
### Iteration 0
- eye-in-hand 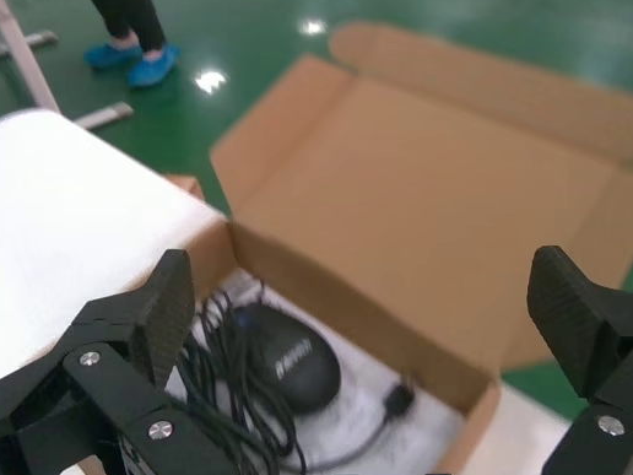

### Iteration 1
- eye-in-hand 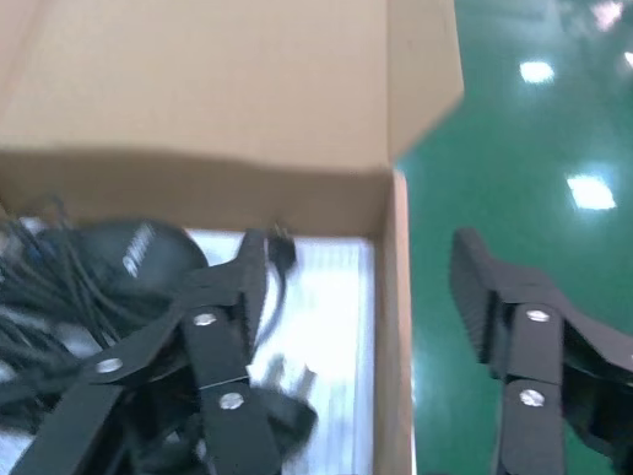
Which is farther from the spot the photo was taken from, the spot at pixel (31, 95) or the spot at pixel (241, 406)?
It's the spot at pixel (31, 95).

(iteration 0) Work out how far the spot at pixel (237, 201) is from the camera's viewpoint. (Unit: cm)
Depth: 39.3 centimetres.

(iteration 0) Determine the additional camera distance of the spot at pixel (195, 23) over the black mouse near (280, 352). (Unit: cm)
by 199.3 centimetres

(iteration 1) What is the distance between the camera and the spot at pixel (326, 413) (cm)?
Looks like 24.2 centimetres.

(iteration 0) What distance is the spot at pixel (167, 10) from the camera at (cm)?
Around 243.5 centimetres.

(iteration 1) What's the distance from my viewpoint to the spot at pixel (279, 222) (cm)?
Depth: 30.9 centimetres.

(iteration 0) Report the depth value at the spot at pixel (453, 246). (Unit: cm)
Its depth is about 33.5 centimetres.

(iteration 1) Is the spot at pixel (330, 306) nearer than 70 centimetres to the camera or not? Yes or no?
Yes

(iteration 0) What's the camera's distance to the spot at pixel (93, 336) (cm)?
11.0 centimetres, roughly.

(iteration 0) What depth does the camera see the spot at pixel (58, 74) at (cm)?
The camera is 211.9 centimetres from the spot at pixel (58, 74).

